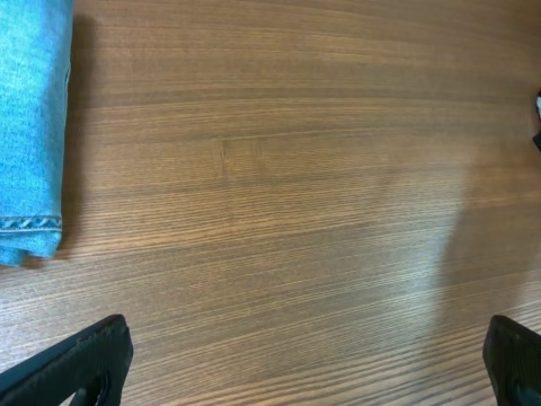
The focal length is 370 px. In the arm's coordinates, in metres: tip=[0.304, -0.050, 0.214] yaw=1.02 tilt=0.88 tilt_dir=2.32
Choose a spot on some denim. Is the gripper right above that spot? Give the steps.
Denim: at (10, 34)
Where the gripper would land: (223, 343)
Gap right in the image ≈ -0.184 m
Gap up in the image ≈ 0.215 m
Image right, in the arm's axes = (cos(yaw), sin(yaw)) = (cos(1.02), sin(1.02)) = (0.523, 0.852)
Image up, in the arm's axes = (-sin(yaw), cos(yaw)) = (-0.852, 0.523)
Move = gap right * image right + gap up * image up = -0.184 * (0.523, 0.852) + 0.215 * (-0.852, 0.523) = (-0.279, -0.044) m
Target = tip + move = (0.304, -0.050) + (-0.279, -0.044) = (0.025, -0.094) m
Distance to move = sqrt((-0.279)^2 + (-0.044)^2) = 0.282 m
Lined up (within 0.02 m)? 0.282 >= 0.02, so no
